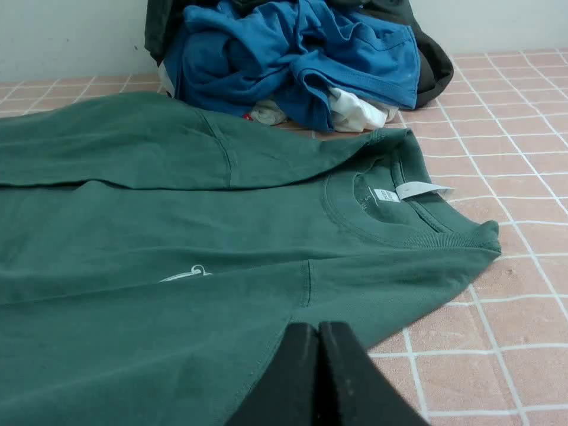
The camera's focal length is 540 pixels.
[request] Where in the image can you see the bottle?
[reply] can't see any bottle
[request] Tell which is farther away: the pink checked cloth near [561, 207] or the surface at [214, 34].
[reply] surface at [214, 34]
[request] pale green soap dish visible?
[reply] no
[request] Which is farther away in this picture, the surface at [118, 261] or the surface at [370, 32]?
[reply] surface at [370, 32]
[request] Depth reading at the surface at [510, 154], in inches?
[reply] 18.7
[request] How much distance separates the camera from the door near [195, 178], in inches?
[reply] not in the image
